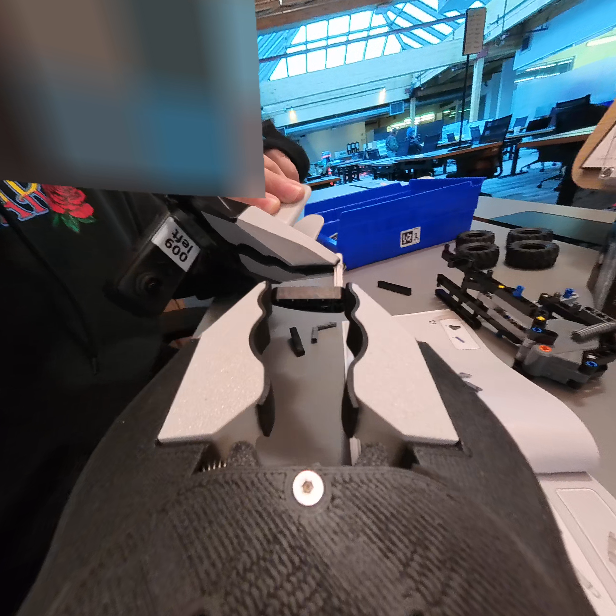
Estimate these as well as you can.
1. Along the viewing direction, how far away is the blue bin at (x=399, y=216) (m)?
0.440 m
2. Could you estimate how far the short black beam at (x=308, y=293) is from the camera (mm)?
136 mm
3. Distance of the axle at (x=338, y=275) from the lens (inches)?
5.6 in
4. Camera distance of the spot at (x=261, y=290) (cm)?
12.0 cm
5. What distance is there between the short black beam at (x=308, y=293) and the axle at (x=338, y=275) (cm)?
2.0 cm
